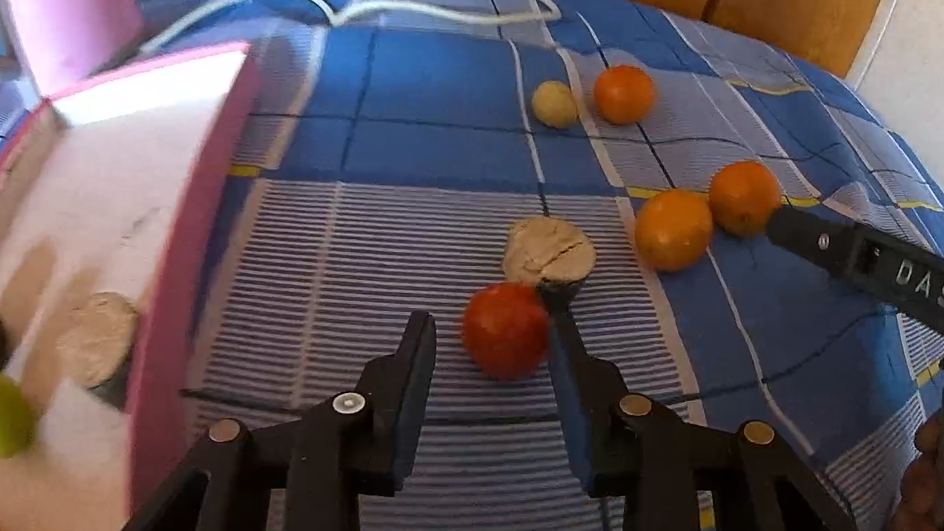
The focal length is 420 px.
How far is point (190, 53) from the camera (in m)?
0.190
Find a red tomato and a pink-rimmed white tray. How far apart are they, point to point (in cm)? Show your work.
Red tomato: pixel (505, 330), depth ≈ 12.0 cm
Pink-rimmed white tray: pixel (171, 231), depth ≈ 10.7 cm
Offset in the image plane ≈ 11.1 cm
Depth offset = 12.0 - 10.7 = 1.3 cm
Total distance = √(offset in the image plane² + depth offset²) = √(11.1² + 1.3²) = 11.2 cm
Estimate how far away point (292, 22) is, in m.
0.252
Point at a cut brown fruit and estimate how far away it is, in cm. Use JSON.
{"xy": [548, 251], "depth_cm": 14.3}
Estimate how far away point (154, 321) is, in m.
0.089
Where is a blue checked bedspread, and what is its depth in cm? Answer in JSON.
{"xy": [425, 91], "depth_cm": 24.1}
